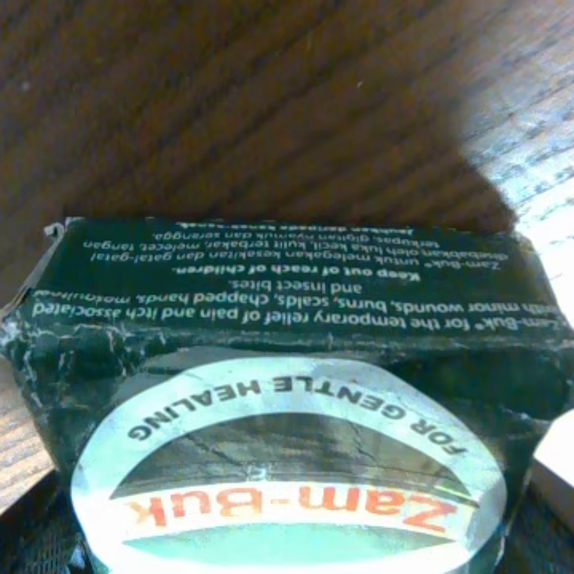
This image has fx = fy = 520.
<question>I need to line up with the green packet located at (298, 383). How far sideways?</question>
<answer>Right by 0.3 cm.</answer>
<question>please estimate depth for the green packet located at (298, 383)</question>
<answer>5.3 cm.</answer>
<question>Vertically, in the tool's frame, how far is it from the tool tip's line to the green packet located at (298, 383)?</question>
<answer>Up by 4.0 cm.</answer>
